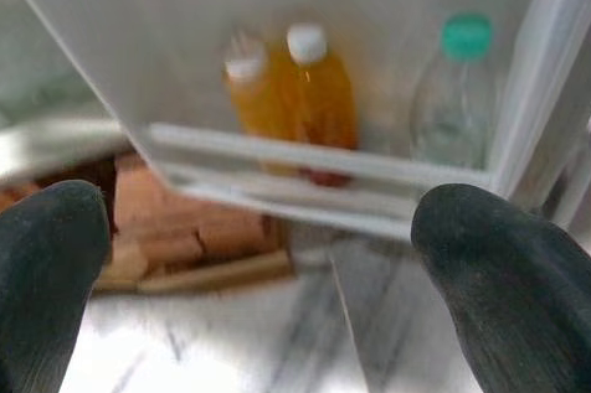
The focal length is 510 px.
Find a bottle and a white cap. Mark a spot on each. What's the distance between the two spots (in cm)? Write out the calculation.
Bottle: pixel (456, 97), depth ≈ 40.7 cm
White cap: pixel (307, 41), depth ≈ 39.6 cm
Difference in the image plane ≈ 13.0 cm
Depth difference = 40.7 - 39.6 = 1.1 cm
Straight-line distance = sqrt(difference in the image plane^2 + depth difference^2) = sqrt(13.0^2 + 1.1^2) = 13.0 cm
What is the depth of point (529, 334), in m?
0.069
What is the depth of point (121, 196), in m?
0.766
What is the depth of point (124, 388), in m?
0.821
